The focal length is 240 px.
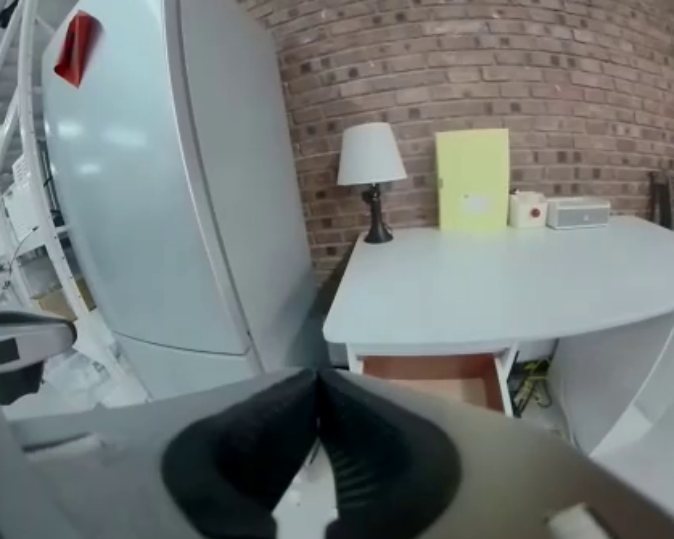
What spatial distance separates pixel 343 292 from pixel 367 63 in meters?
0.762

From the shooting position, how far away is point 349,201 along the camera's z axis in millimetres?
879

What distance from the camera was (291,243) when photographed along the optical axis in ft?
2.435

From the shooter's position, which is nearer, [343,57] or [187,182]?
[187,182]

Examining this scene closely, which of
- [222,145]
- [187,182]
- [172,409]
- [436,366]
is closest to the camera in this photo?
[172,409]

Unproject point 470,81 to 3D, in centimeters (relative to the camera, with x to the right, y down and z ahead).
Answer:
(45.8, -61.6, 62.5)

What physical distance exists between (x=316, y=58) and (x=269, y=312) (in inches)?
33.81

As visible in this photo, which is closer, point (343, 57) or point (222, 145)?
point (222, 145)

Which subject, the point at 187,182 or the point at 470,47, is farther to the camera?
the point at 470,47

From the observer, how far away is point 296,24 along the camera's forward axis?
24.65 inches

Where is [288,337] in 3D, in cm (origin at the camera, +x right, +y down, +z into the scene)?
(-13.7, 19.5, 68.0)

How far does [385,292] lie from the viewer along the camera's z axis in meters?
0.506

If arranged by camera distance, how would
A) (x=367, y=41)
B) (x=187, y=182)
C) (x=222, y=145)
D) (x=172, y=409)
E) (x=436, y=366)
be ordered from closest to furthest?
(x=172, y=409) → (x=187, y=182) → (x=222, y=145) → (x=436, y=366) → (x=367, y=41)

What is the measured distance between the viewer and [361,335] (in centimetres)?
39.1

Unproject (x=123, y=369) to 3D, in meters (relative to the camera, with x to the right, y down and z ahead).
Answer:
(-0.708, 0.351, 0.619)

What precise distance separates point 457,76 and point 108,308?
1.278 m

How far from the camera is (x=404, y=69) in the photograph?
651 mm

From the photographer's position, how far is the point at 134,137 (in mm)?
288

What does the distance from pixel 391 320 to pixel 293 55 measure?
3.057 feet

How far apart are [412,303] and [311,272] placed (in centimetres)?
54.5

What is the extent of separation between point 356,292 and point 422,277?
0.509 ft

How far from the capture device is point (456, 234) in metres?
0.749

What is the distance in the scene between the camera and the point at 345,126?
76.7 cm
